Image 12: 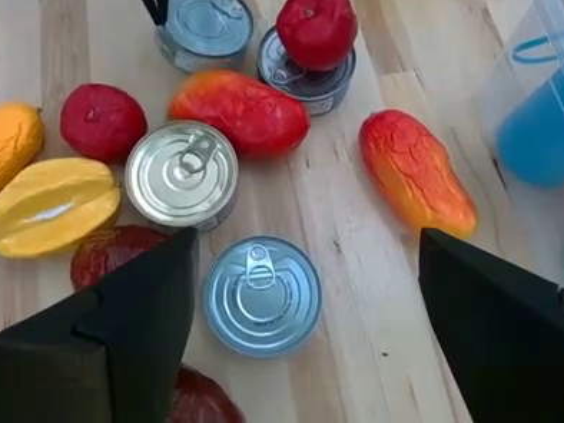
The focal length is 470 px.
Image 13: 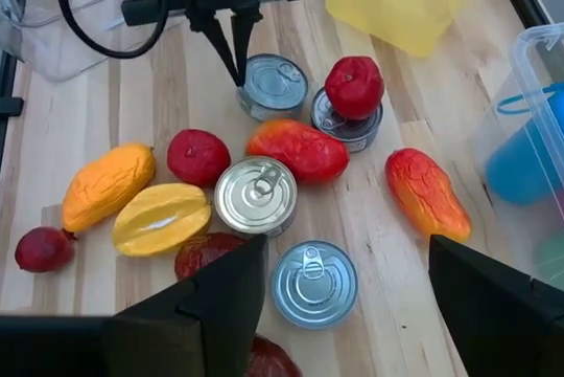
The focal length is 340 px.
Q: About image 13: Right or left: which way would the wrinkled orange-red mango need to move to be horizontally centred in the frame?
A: left
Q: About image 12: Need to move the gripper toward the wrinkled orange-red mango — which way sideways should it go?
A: right
